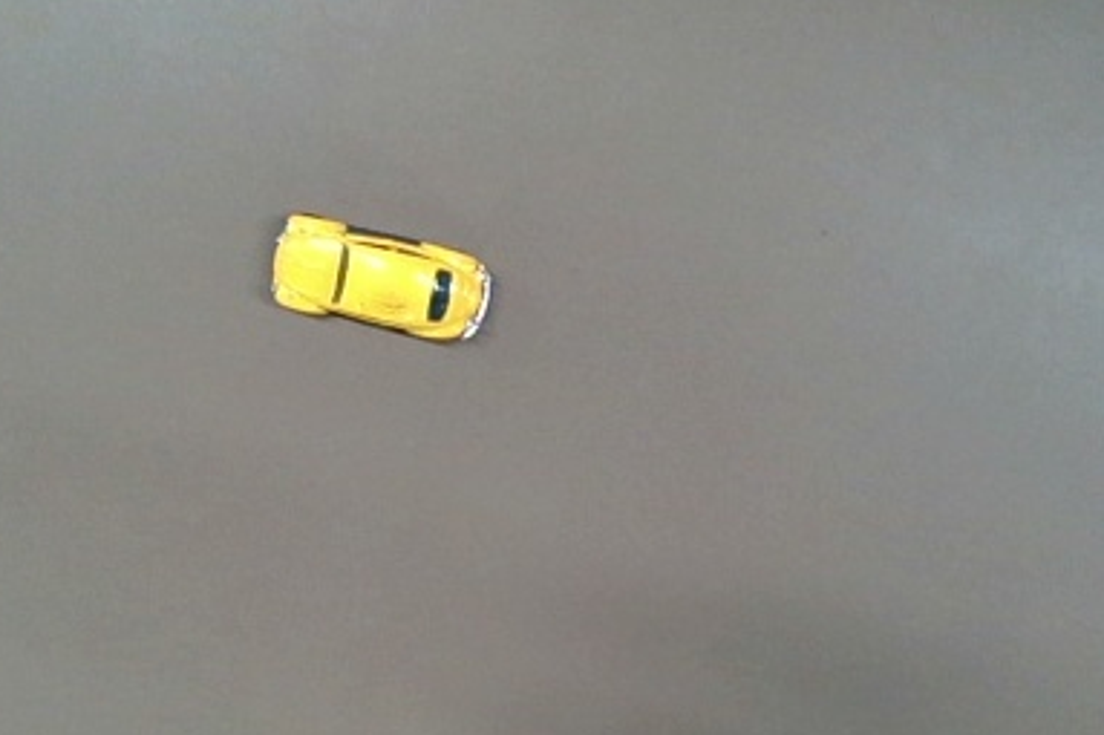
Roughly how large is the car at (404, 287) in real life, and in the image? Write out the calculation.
Physical size ≈ 10.9 cm
Endpoints: (275, 257), (488, 307)
Apparent size = √((488 - 275)² + (307 - 257)²) = 219 px
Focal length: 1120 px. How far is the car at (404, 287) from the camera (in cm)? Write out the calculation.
Distance = focal length × physical size / apparent size = 1120 × 10.9 / 219 = 55.7 cm
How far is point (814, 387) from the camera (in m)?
0.585
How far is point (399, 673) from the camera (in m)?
0.622
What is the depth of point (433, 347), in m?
0.585
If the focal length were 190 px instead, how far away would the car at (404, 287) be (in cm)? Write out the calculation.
Distance = focal length × physical size / apparent size = 190 × 10.9 / 219 = 9.5 cm
